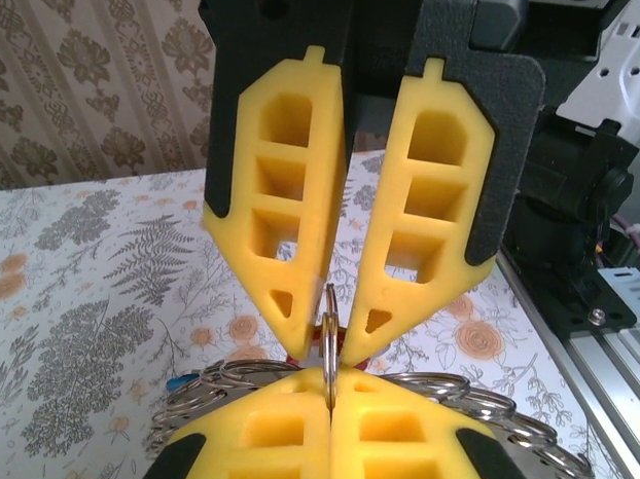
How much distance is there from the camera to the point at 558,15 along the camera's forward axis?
0.093 metres

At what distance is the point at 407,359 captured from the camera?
33.8 cm

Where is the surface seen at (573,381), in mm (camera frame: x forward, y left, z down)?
(311, -200, 112)

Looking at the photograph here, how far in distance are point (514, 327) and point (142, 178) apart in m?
0.531

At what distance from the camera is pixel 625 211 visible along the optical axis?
454 mm

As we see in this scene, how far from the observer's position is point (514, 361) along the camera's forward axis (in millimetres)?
328

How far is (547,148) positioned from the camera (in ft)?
1.044

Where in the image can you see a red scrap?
(292,361)

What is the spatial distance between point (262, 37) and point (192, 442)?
0.075 metres

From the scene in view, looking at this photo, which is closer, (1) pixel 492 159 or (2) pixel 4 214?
(1) pixel 492 159

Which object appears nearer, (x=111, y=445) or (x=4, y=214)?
(x=111, y=445)

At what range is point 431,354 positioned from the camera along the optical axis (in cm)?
33.9

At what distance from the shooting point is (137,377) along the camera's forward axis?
1.128 ft

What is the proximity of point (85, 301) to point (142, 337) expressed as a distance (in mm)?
92

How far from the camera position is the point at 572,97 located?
0.304 meters

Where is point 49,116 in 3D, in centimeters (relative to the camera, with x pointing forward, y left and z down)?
(59.3, 40.2, -18.3)

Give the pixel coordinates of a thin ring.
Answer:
(328,320)

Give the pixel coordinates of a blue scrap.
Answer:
[176, 383]

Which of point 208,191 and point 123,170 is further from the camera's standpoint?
point 123,170

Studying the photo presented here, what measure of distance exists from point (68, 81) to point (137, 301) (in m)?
0.366
